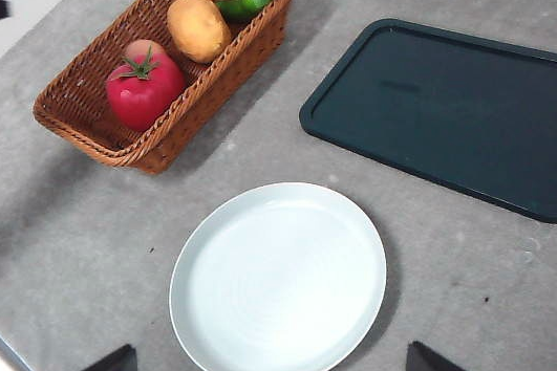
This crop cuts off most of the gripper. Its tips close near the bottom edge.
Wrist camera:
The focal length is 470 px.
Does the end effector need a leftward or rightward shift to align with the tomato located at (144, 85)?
Left.
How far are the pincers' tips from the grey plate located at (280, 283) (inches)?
10.8 inches.
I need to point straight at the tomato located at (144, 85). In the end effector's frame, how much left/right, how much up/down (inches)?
5.0 inches left, 1.9 inches up.
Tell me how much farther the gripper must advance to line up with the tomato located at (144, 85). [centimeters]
39.8 centimeters.
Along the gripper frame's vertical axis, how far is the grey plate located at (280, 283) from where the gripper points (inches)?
4.0 inches down.
